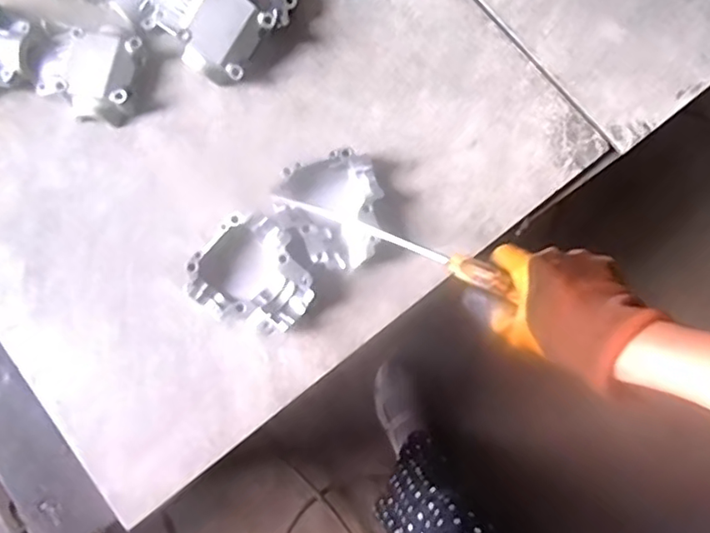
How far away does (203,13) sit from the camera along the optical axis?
77.8 cm

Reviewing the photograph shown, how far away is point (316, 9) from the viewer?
0.86 m

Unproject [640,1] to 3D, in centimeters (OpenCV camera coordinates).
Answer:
(41.6, -38.7, 87.4)

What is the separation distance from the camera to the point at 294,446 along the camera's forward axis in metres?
1.11

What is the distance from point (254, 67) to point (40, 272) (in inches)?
15.73

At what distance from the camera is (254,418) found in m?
0.74

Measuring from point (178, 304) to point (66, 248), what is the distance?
0.561 feet

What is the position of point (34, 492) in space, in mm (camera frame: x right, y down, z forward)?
(-395, 279, 740)

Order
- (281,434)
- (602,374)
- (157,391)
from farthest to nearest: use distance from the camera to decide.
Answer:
1. (281,434)
2. (157,391)
3. (602,374)

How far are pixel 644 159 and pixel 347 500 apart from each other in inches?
38.03

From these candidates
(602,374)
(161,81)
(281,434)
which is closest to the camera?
(602,374)

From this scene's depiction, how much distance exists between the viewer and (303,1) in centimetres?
86.0

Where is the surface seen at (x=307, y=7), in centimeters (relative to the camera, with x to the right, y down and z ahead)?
(-6.9, -37.2, 86.2)

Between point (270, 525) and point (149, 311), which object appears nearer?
point (149, 311)

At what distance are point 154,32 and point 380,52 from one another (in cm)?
31.9

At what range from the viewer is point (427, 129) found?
2.725 feet

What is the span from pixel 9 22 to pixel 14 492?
0.62 meters

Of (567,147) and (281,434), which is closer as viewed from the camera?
(567,147)

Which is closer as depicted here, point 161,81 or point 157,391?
point 157,391

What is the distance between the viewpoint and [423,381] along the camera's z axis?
3.942 ft

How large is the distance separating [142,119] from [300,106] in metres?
0.22

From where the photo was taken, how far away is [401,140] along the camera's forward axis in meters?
0.83

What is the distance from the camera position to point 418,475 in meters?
0.89
